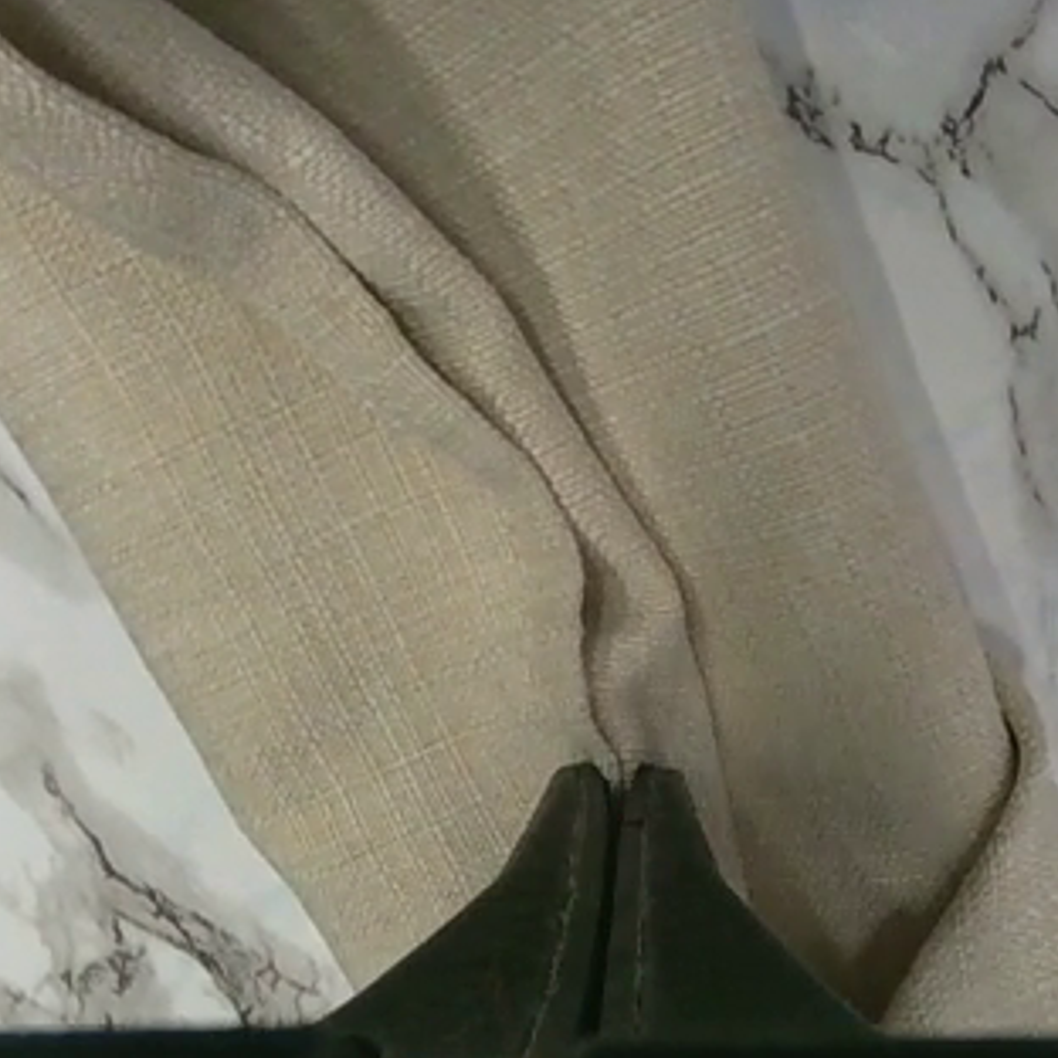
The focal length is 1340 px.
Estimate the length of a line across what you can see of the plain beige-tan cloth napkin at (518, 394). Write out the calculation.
Real size: about 8.7 cm
Edge pixels: (93, 564), (821, 274)
Size in pixels = sqrt((821 - 93)^2 + (564 - 274)^2) = 784 px
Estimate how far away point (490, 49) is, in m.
0.131
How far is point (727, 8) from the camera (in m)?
0.127
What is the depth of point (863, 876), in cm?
15.1
